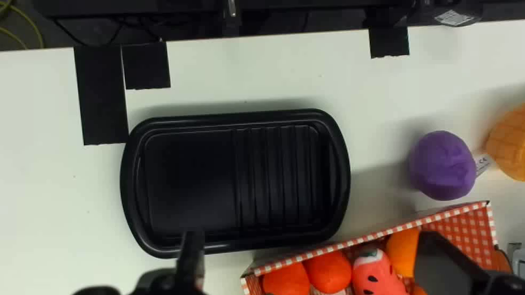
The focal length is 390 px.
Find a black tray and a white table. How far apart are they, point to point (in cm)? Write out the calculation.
Black tray: at (236, 182), depth ≈ 46.6 cm
White table: at (10, 134), depth ≈ 42.6 cm
Difference across the image ≈ 25.0 cm
Depth difference = 46.6 − 42.6 = 4.0 cm
Straight-line distance = √(difference across the image² + depth difference²) = √(25.0² + 4.0²) = 25.3 cm
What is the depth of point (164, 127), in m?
0.43
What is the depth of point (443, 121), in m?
0.49
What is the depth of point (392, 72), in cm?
47.5
